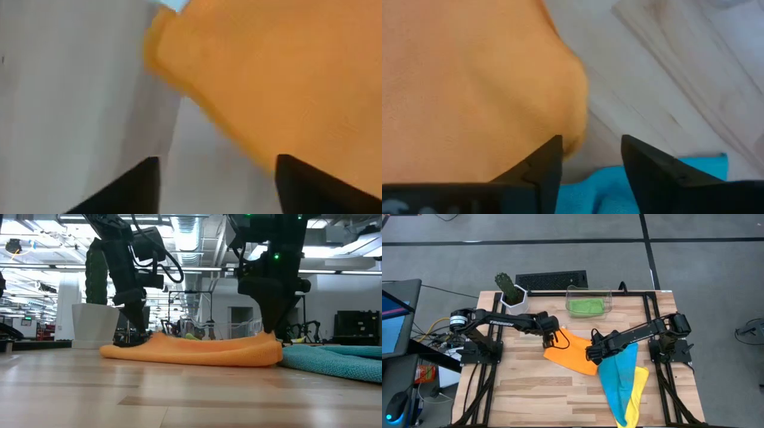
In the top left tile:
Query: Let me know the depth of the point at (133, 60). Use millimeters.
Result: 173mm from the camera.
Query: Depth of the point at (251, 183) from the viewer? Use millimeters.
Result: Looks like 156mm.
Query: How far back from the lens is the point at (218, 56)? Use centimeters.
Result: About 15.1cm.
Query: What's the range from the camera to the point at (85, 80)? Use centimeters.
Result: The depth is 17.9cm.
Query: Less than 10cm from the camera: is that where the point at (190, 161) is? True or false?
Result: False
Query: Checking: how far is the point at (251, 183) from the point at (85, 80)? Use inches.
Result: Straight line: 4.1in.
